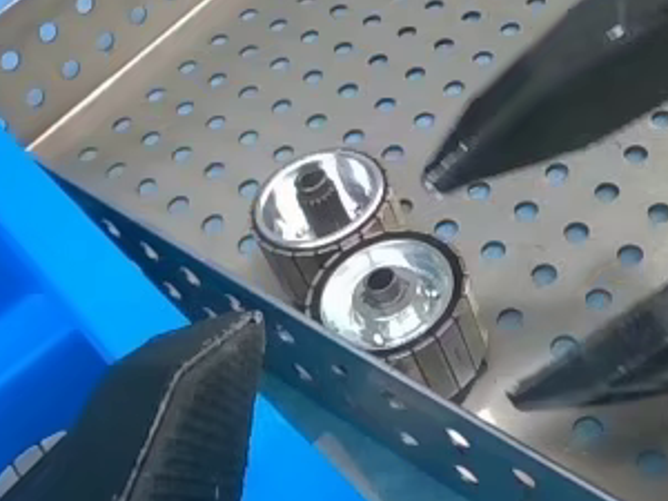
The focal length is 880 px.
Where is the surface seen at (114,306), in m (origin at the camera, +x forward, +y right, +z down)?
(0.151, -0.037, 0.010)

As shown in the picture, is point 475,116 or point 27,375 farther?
point 27,375

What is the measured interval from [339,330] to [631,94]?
73mm

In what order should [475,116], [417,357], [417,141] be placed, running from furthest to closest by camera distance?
[417,141], [417,357], [475,116]

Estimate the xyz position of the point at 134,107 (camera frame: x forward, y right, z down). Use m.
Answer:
(0.286, -0.063, -0.045)

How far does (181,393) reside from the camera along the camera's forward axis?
81 millimetres

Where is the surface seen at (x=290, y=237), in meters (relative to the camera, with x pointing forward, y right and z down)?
(0.199, -0.009, -0.003)

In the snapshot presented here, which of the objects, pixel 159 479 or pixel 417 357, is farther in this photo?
pixel 417 357

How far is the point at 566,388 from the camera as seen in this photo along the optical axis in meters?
0.13

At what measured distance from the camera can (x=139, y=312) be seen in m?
0.15

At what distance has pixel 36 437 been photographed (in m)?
0.18

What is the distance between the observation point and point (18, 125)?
283 mm

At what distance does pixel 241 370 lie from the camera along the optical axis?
96 mm

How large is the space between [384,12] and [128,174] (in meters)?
0.10

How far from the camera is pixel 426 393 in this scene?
147mm

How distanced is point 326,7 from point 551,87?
16.8 cm

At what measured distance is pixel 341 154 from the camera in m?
0.21

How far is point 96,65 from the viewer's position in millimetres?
294

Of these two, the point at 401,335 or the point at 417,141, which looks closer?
the point at 401,335

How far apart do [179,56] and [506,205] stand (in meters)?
0.14

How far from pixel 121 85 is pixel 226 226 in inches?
3.29

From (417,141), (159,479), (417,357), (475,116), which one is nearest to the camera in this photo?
(159,479)

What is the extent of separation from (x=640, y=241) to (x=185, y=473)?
150 mm
